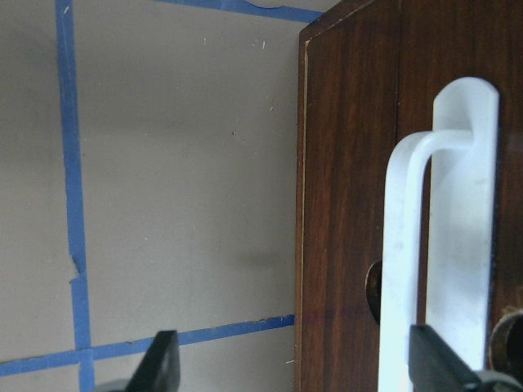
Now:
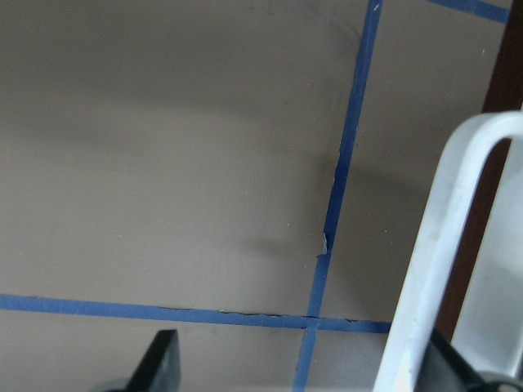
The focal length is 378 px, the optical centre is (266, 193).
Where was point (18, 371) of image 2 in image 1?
out of view
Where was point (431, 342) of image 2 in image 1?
on the gripper
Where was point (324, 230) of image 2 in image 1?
[70, 253]
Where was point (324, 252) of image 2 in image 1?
[77, 276]
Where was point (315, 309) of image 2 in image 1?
[83, 339]
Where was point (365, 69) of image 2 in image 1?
[71, 75]
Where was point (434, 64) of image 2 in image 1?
[152, 60]
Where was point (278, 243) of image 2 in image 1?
[15, 278]
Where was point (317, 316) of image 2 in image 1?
[89, 346]
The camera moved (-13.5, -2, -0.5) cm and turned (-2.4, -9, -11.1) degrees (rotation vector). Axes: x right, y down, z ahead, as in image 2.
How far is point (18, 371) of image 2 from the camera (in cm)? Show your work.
Match in image 1: out of view, so can't triangulate
Depth ≈ 24.9 cm
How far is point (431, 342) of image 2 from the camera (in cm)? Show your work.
Match in image 1: it moves with the camera, so can't triangulate
Depth ≈ 13.0 cm
